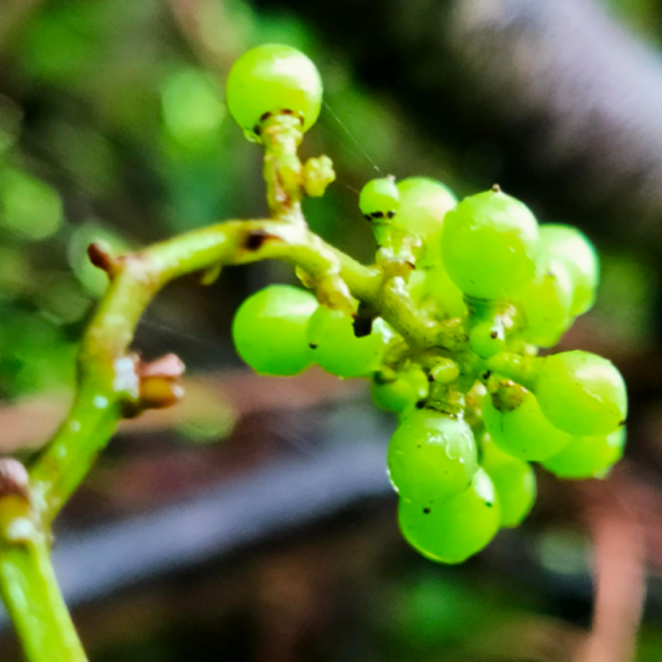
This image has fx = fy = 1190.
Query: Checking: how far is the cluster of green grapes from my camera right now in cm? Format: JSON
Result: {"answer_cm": 10.4}
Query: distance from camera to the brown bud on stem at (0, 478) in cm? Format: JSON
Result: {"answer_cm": 10.0}
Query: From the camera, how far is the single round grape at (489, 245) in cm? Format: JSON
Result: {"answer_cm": 10.0}
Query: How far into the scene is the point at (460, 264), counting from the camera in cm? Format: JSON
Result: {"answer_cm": 10.1}
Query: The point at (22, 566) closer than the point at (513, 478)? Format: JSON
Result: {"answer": true}
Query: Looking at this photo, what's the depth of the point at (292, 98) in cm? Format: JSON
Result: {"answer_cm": 11.1}
